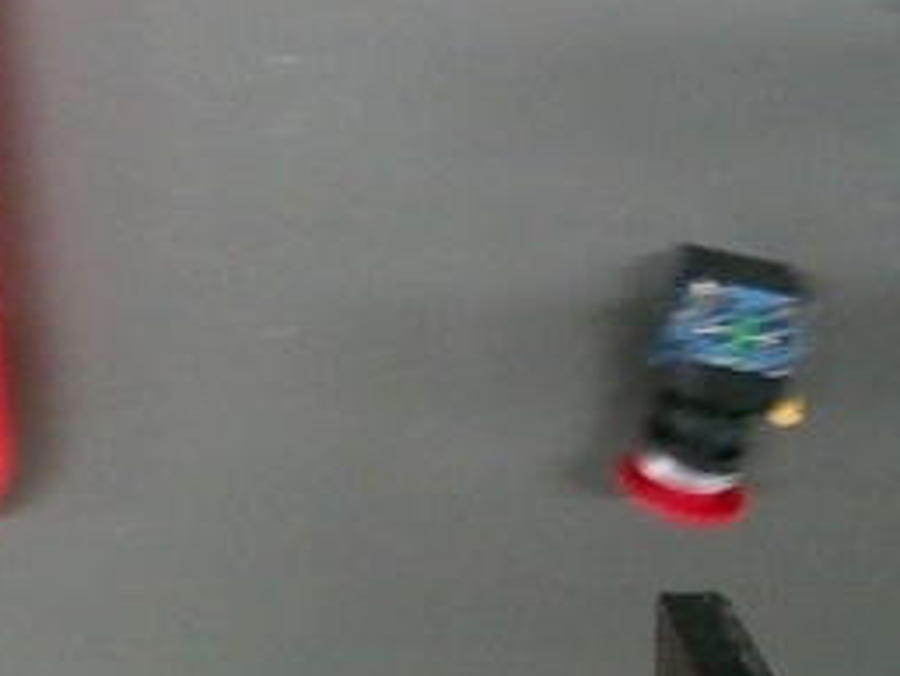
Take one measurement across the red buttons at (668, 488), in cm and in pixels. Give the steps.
Actual size ~ 3.9 cm
Edge pixels: (617, 470), (742, 516)
Size in pixels = sqrt((742 - 617)**2 + (516 - 470)**2) = 133 px
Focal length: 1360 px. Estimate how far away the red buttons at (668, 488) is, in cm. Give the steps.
Distance from the camera = focal length * actual size / size in pixels = 1360 * 3.9 / 133 = 39.9 cm
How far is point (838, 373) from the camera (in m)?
0.406
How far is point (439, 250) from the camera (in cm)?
40.1
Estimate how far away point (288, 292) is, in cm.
40.8
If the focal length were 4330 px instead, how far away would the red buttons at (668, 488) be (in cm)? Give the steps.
Distance from the camera = focal length * actual size / size in pixels = 4330 * 3.9 / 133 = 127.0 cm
